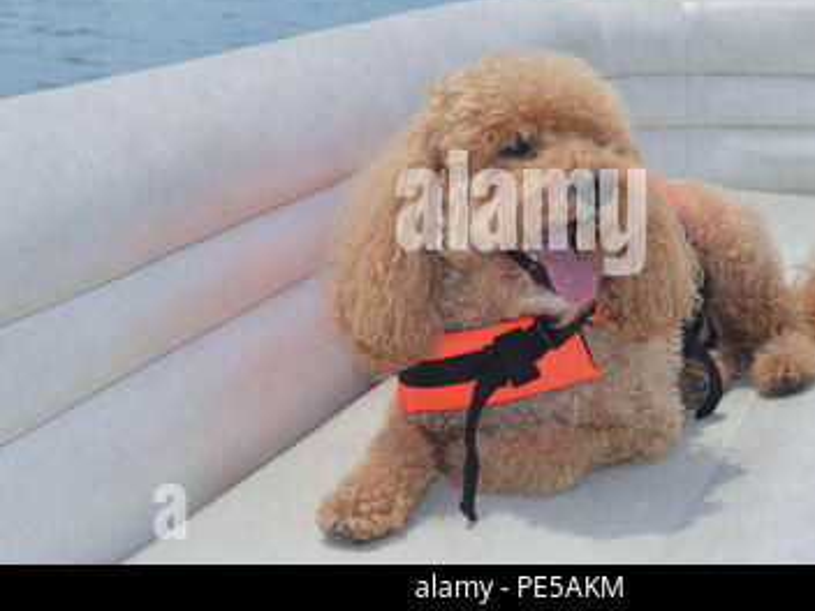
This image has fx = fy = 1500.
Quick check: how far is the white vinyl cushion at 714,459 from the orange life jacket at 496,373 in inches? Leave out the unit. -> 8.0
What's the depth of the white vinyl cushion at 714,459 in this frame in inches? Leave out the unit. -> 47.7
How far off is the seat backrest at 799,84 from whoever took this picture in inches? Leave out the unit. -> 79.2
